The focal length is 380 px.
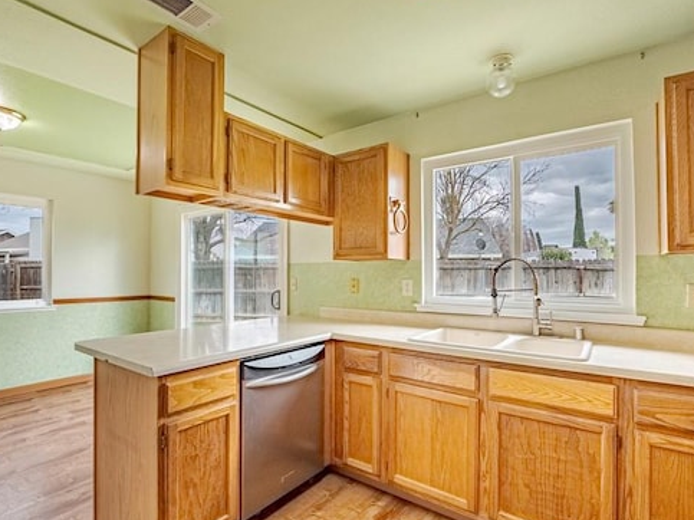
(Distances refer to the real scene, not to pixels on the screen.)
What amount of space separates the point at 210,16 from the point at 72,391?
4062 mm

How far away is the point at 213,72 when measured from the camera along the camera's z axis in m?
1.97

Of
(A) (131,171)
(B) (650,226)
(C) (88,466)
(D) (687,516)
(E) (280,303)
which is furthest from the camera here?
(A) (131,171)

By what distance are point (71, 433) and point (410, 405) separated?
2.75 m

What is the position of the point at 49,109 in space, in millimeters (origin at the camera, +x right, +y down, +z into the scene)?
(-2139, -1076, 2764)

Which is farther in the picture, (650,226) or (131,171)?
(131,171)

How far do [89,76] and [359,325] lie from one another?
2.22 meters

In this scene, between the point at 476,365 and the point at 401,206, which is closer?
the point at 476,365

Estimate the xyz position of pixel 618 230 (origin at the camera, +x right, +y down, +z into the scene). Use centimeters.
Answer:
(148, -16, 206)

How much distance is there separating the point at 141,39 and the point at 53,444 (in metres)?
2.83

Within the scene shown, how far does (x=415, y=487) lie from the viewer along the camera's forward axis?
1.99m

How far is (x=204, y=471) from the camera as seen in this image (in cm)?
163

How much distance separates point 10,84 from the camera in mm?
2362

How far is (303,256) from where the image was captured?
131 inches

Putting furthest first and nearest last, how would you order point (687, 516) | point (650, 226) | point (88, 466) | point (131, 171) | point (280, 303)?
point (131, 171)
point (280, 303)
point (88, 466)
point (650, 226)
point (687, 516)

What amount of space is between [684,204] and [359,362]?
170 centimetres

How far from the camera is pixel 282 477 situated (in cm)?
198

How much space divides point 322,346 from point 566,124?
192cm

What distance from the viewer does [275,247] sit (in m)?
3.61

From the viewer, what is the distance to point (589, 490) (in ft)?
5.06

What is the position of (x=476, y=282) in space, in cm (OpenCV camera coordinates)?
(87, 15, 254)

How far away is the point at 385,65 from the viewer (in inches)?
85.2

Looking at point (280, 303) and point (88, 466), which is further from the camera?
point (280, 303)
